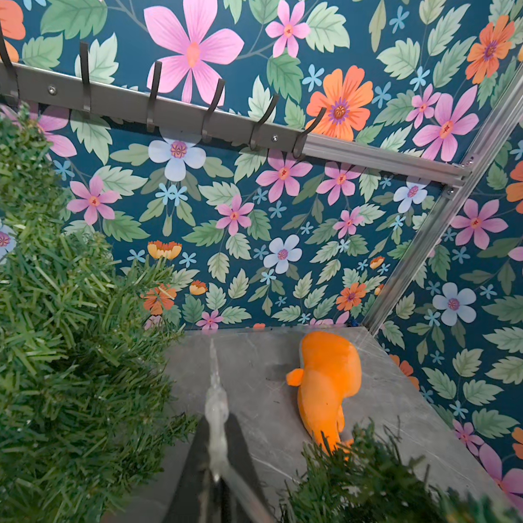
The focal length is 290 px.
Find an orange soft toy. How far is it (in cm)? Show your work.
Location: (328, 376)
Edges: (306, 428), (339, 336)
Span in the image = sqrt((339 - 306)**2 + (428 - 336)**2) = 98 px
Physical span ~ 17.0 cm
Depth = focal length * physical span / span in the image = 290 * 17.0 / 98 = 50.3 cm
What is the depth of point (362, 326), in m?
0.786
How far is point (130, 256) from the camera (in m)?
0.522
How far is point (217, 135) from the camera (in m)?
0.408
